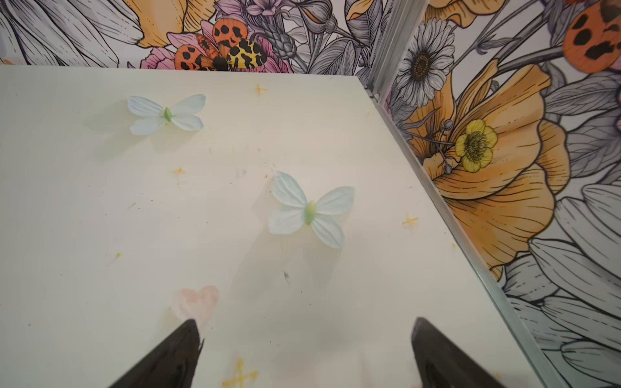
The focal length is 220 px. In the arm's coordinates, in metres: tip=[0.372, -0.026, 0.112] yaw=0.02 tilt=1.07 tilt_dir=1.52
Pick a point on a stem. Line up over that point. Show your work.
Stem: at (553, 53)
Where the gripper would land: (290, 345)
Error right in the image: about 0.243 m
Error up in the image: about 0.227 m
Image right, in the arm's axes = (cos(yaw), sin(yaw)) = (cos(0.02), sin(0.02)) = (1.000, 0.020)
Image up, in the arm's axes = (-sin(yaw), cos(yaw)) = (-0.020, 1.000)
Move = error right * image right + error up * image up = 0.243 * (1.000, 0.020) + 0.227 * (-0.020, 1.000) = (0.238, 0.232) m
Target = tip + move = (0.372, -0.026) + (0.238, 0.232) = (0.610, 0.206) m
Distance to move = sqrt(0.238^2 + 0.232^2) = 0.332 m
Lined up before moving (within 0.02 m)? 0.332 >= 0.02, so no
